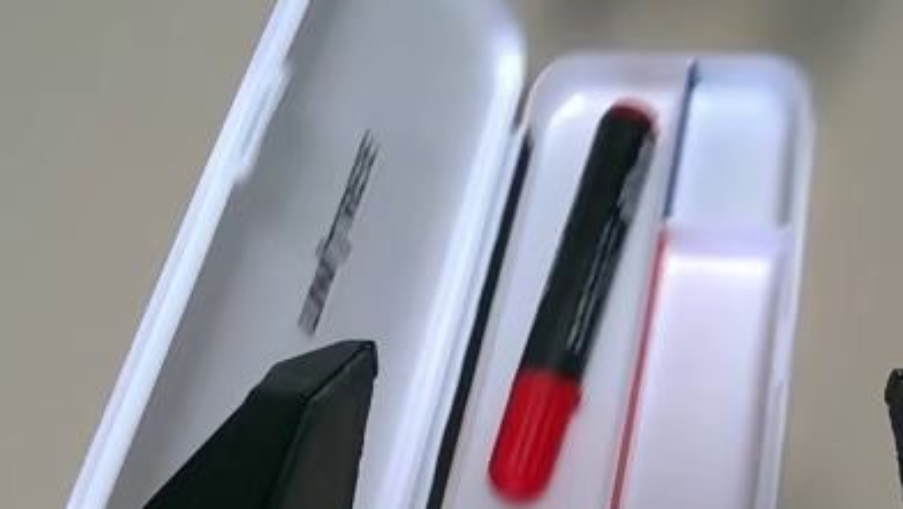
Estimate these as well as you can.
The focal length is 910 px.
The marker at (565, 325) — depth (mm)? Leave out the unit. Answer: 245
